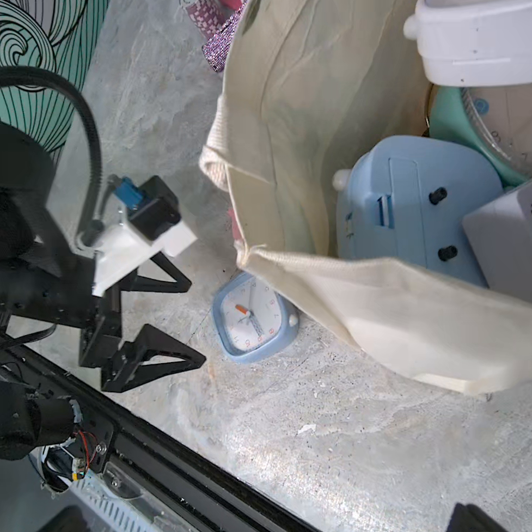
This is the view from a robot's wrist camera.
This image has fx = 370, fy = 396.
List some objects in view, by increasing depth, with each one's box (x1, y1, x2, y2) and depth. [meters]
light blue alarm clock: [334, 136, 503, 287]; 0.189 m
small blue alarm clock: [212, 272, 299, 363]; 0.422 m
pink glittery object: [203, 3, 246, 72]; 0.517 m

